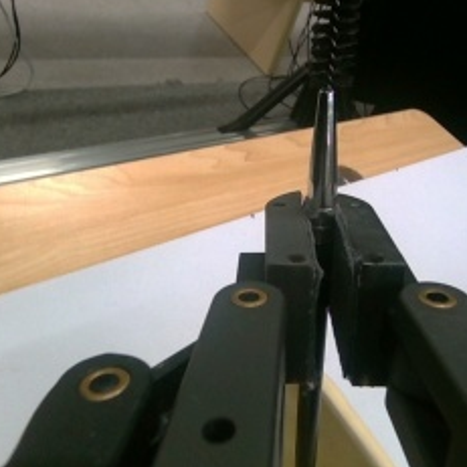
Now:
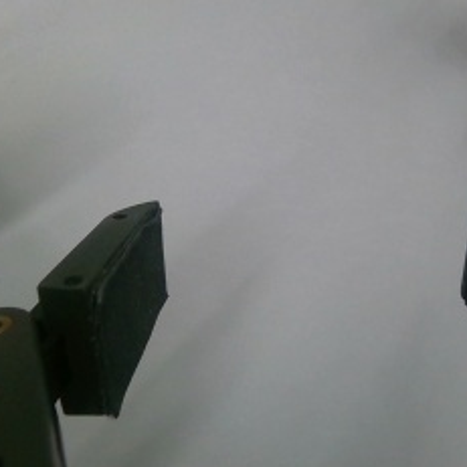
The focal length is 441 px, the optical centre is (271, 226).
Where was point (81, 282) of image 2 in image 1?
on the gripper
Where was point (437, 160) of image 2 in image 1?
out of view
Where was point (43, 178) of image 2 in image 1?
out of view
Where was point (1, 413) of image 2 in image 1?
on the gripper
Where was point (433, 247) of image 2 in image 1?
out of view
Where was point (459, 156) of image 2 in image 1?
out of view
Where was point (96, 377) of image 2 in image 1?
on the gripper
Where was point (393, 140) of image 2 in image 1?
out of view
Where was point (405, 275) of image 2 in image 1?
out of view
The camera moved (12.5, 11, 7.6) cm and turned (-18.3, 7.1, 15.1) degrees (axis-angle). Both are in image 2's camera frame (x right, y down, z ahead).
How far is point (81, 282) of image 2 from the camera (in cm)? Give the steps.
Same point in image 1: it moves with the camera, so can't triangulate
Depth: about 7.0 cm
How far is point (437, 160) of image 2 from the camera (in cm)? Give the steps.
Same point in image 1: out of view, so can't triangulate
Depth: about 24.5 cm
